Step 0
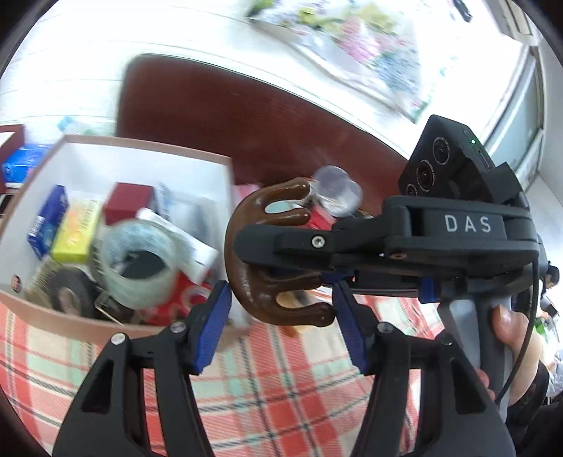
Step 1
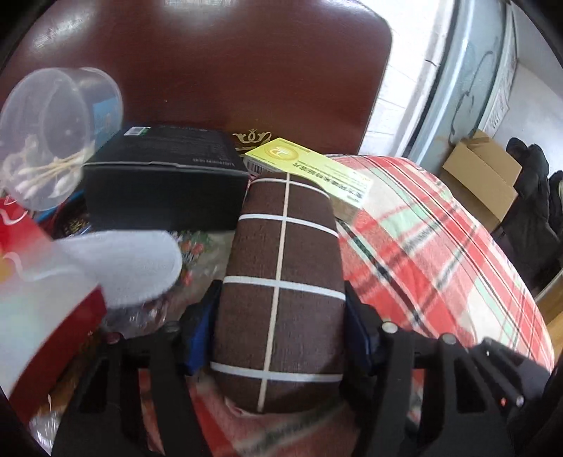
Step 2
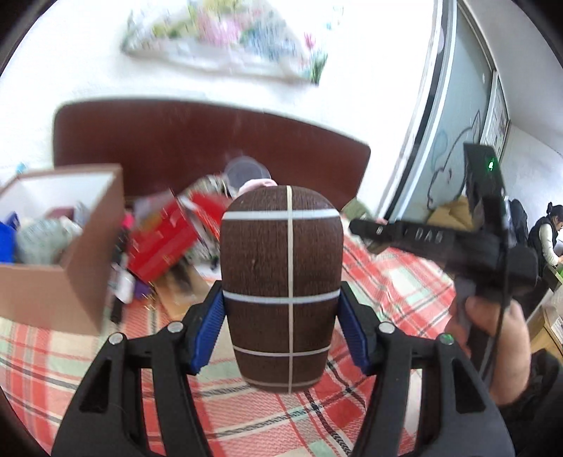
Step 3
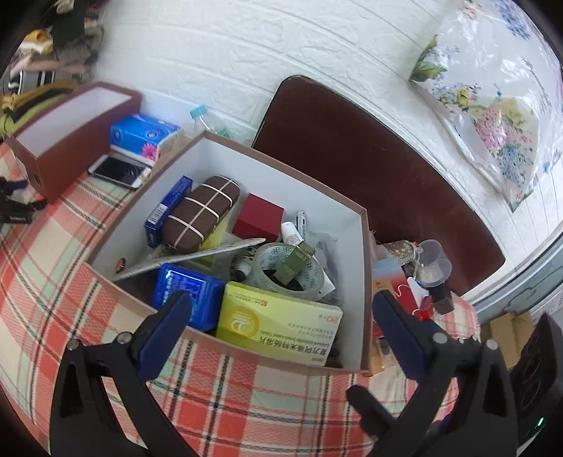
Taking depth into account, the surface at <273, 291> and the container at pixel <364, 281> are 13.1 cm apart.
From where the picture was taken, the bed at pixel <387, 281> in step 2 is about 41.3 cm away.
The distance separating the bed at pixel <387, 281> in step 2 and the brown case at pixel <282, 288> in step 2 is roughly 40.1 cm.
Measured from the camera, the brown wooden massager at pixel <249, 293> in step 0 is 11.7 cm away.
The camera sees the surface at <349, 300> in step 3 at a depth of 27.9 cm.
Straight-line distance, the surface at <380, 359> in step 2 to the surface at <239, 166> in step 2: 39.7 cm.
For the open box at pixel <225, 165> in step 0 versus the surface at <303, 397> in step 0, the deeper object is the open box at pixel <225, 165> in step 0.
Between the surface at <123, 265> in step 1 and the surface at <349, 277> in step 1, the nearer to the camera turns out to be the surface at <123, 265> in step 1.
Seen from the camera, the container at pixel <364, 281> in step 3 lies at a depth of 27.0 cm.
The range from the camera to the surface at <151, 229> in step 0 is 21.0 cm.
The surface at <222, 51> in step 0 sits 25.7 cm from the camera.
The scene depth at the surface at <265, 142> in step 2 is 46.0 cm.
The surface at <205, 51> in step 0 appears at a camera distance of 24.8 cm.
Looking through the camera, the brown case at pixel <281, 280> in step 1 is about 9.1 cm away.
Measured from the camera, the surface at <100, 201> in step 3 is 27.1 cm away.
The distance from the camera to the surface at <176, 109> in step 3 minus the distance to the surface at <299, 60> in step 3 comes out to 8.9 cm.
